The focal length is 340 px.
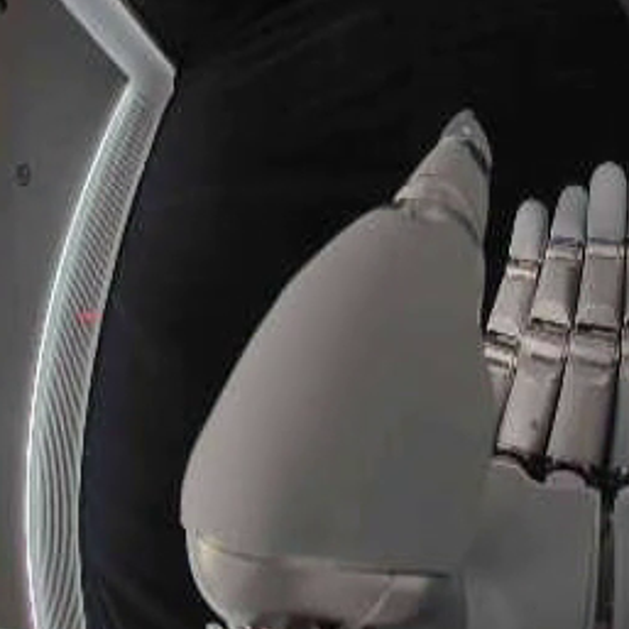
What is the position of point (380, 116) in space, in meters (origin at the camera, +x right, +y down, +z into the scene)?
(0.163, -0.430, 0.837)

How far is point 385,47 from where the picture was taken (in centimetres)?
90.6

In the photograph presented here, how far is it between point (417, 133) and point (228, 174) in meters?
0.698

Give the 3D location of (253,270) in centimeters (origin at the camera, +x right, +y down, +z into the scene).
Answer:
(-17.4, -9.6, 96.2)

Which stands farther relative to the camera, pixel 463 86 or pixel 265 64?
pixel 265 64

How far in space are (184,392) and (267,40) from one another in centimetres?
121.6

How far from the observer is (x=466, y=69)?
2.338 ft

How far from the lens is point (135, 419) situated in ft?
3.738

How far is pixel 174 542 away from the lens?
2.991 feet

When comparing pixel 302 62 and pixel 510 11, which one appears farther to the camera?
pixel 302 62

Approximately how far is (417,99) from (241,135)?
694 millimetres

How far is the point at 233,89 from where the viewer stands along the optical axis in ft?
4.480

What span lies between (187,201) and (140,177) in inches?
24.88

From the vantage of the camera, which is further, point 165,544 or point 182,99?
point 182,99

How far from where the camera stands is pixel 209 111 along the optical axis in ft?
4.712

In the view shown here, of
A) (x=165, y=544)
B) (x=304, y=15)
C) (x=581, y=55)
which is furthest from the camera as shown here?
(x=304, y=15)

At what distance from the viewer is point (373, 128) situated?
84.1cm

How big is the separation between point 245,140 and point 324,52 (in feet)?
1.246

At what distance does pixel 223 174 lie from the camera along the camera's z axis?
1188 millimetres

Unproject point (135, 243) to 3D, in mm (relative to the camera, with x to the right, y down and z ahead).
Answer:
(-835, -229, 1474)

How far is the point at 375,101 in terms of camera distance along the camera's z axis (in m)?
0.864

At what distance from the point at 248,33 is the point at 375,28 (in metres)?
0.866

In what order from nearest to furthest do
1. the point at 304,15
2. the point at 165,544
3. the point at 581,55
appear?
the point at 581,55 → the point at 165,544 → the point at 304,15
